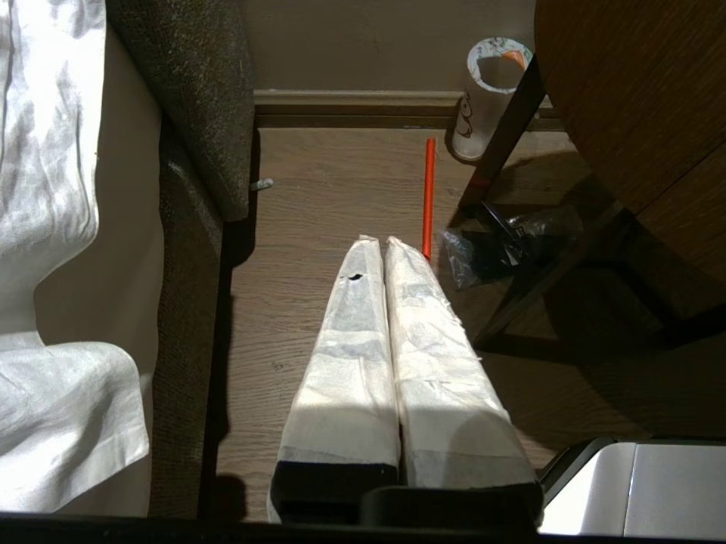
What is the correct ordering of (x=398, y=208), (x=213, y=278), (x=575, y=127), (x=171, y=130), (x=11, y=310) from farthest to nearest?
(x=398, y=208) → (x=213, y=278) → (x=171, y=130) → (x=575, y=127) → (x=11, y=310)

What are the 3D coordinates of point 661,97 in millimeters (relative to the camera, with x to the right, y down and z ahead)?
(150, -88, 255)

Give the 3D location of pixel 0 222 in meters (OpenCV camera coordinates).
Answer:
(-0.133, -0.018, 0.169)

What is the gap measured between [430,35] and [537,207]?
1.050 feet

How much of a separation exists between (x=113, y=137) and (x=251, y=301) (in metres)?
0.435

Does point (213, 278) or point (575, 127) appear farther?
point (213, 278)

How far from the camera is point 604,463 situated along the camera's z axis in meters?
0.427

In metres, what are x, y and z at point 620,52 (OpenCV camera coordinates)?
(0.137, -0.117, 0.268)

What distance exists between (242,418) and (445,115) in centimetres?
58.9

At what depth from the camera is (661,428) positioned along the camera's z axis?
0.704 m

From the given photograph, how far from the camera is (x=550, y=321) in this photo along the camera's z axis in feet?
2.420

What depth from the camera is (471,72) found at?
68.7 cm

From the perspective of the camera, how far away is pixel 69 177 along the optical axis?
0.660 ft

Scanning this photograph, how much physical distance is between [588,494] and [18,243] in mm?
449

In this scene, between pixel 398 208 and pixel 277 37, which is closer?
pixel 277 37

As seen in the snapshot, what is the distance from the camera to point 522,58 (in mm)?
693

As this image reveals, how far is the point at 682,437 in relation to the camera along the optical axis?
1.442 ft

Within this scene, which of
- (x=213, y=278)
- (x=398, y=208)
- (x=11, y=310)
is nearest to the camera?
(x=11, y=310)

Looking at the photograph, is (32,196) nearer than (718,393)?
Yes

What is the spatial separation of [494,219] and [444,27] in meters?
0.291

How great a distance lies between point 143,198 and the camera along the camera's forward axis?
0.373 m

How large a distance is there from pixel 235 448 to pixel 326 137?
0.528 metres

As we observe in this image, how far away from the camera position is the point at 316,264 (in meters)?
0.765
